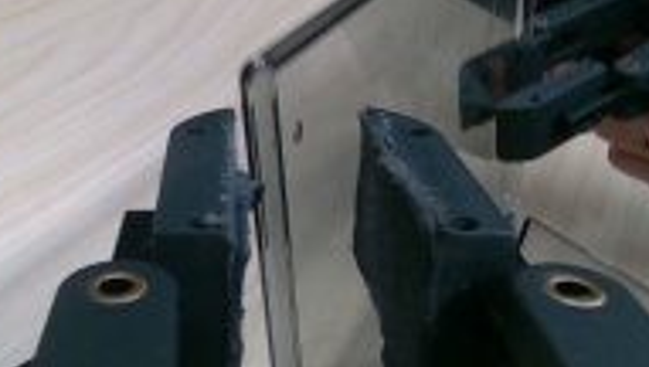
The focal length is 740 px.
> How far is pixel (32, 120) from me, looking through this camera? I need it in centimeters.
Approx. 29.2 cm
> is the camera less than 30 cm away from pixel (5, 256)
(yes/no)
Yes
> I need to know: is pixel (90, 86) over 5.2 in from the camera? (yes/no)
Yes
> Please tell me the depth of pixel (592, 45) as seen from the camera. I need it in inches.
Approx. 10.9 in
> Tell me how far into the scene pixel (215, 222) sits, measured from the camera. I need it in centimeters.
Approx. 7.6 cm
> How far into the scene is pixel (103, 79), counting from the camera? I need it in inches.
Approx. 12.9 in
